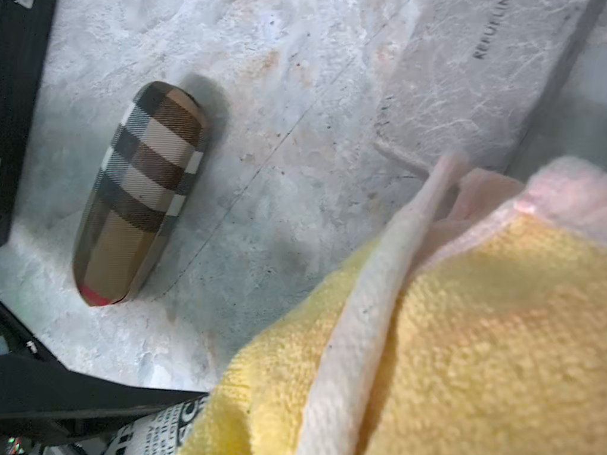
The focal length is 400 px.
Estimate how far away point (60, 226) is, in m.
0.372
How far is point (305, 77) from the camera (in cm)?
26.2
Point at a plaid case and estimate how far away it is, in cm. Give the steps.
Position in the image: (146, 177)
Opposite edges: (90, 304), (182, 91)
Size in the image = sqrt((182 - 90)^2 + (304 - 91)^2) = 232 px
Physical size ≈ 15.8 cm
Distance from the camera = focal length * physical size / size in the image = 400 * 15.8 / 232 = 27.2 cm
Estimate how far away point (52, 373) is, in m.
0.147
